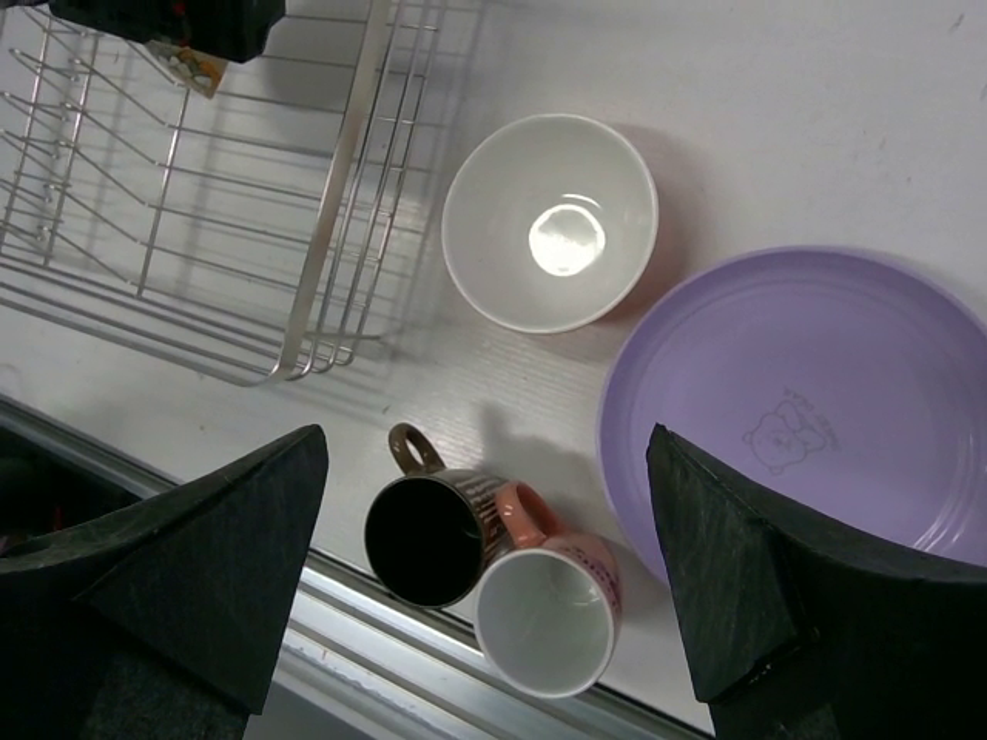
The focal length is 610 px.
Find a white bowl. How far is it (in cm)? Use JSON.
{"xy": [551, 221], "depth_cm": 37.3}
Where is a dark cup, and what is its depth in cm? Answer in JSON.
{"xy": [424, 540], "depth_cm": 34.2}
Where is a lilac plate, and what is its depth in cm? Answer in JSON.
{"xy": [802, 401], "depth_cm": 32.3}
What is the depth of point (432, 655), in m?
0.394
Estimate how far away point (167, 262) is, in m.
0.481
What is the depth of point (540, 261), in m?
0.375
